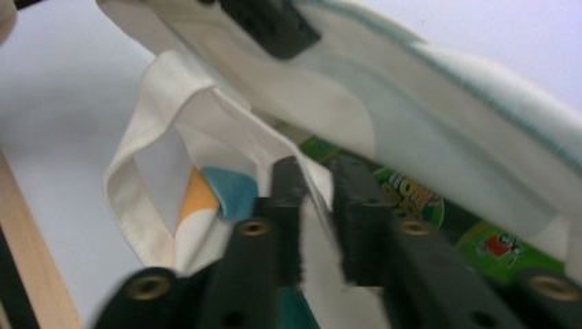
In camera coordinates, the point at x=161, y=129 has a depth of 6.4 in.
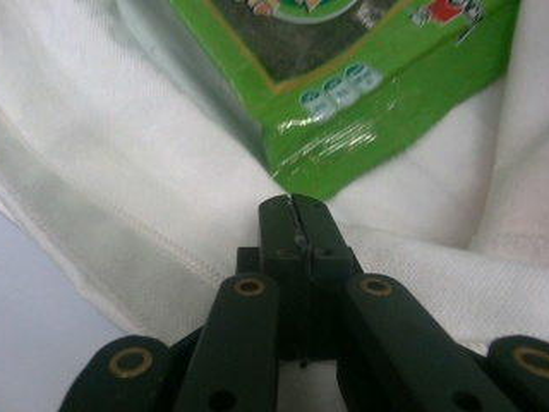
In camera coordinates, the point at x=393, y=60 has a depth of 5.1 in.
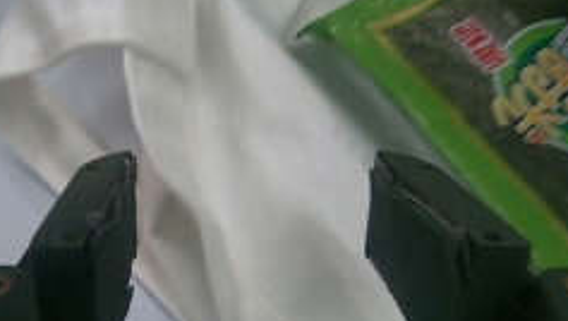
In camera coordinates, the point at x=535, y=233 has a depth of 5.9 in.
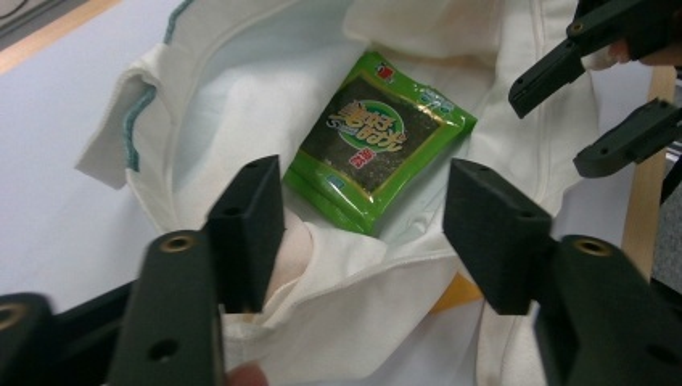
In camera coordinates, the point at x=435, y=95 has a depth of 10.8 in.
